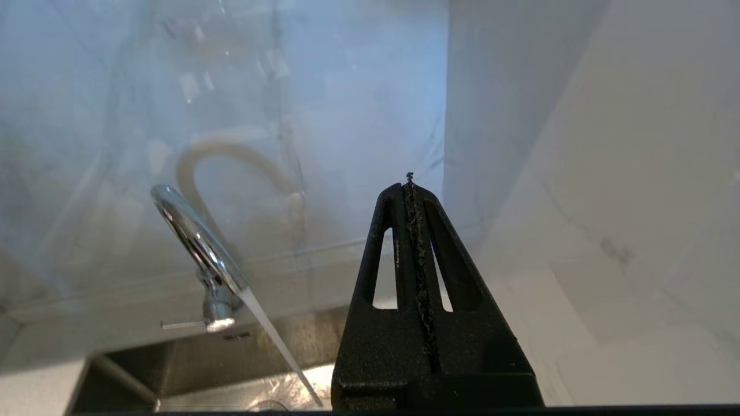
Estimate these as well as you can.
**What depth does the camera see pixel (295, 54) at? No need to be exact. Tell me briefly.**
Maybe 48 cm.

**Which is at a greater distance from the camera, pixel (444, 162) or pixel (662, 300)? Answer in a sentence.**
The farther one is pixel (444, 162).

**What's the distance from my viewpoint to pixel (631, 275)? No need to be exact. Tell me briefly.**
Looks like 24 cm.

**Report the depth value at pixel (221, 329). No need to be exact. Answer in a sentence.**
It's roughly 62 cm from the lens.

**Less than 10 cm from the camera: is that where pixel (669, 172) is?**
No

